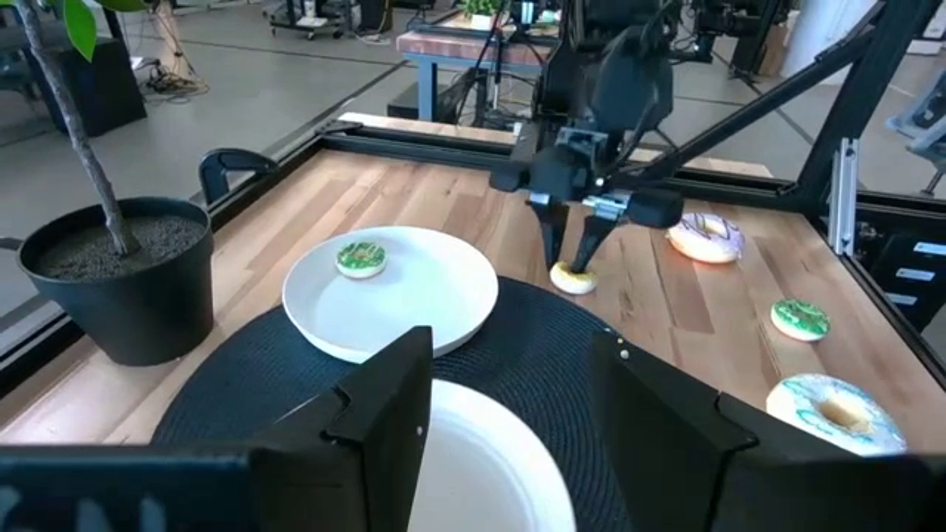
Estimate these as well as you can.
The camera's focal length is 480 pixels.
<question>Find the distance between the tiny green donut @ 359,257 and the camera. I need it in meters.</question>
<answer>The camera is 0.484 m from the tiny green donut @ 359,257.</answer>
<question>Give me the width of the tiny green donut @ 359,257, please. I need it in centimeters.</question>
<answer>Maybe 5.0 cm.</answer>
